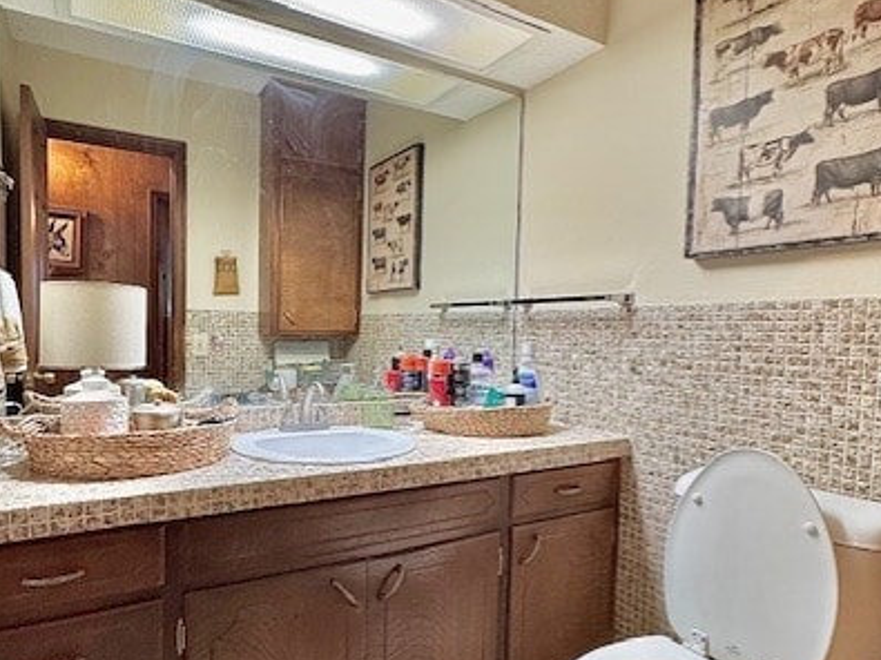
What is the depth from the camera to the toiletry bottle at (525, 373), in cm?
205.5
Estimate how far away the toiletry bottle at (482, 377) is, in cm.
212.1
